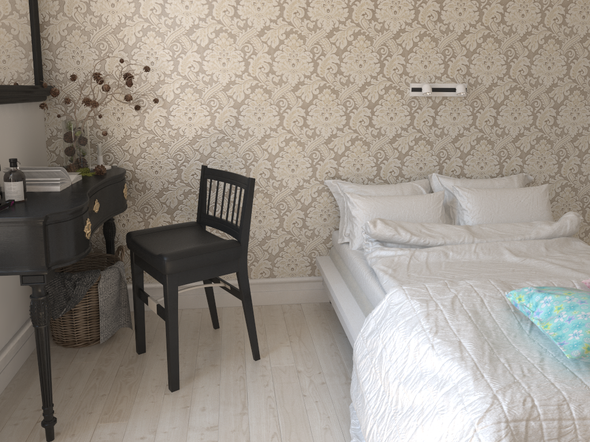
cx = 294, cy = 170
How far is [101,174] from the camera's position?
2410 mm

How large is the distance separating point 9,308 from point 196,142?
116 centimetres

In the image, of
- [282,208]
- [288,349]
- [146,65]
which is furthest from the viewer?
[282,208]

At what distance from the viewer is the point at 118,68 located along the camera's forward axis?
2.64 m

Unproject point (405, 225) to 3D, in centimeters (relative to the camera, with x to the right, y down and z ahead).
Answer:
(54, 27, 247)

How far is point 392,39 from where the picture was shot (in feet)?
9.16

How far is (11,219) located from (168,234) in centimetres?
78

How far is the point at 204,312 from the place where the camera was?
2832 mm

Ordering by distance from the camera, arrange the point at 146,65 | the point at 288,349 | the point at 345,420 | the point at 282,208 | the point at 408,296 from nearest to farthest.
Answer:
the point at 408,296
the point at 345,420
the point at 288,349
the point at 146,65
the point at 282,208

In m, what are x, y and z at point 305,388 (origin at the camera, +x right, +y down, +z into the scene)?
(0.04, 0.91, 2.12)

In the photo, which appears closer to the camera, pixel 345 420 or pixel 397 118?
pixel 345 420

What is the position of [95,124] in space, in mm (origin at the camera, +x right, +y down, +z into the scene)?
(-1044, -241, 2666)

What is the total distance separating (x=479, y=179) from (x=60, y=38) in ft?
7.76

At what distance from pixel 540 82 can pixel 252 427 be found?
2.40 meters

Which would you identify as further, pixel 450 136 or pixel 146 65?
pixel 450 136

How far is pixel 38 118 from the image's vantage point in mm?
2556

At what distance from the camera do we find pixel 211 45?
2.68 meters

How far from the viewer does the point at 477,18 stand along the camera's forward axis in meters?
2.83

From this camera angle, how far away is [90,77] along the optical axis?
2.63 m

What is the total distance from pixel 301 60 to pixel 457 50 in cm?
88

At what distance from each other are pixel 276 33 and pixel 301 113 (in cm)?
45

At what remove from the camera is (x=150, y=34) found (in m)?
2.63

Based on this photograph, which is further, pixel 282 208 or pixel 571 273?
pixel 282 208
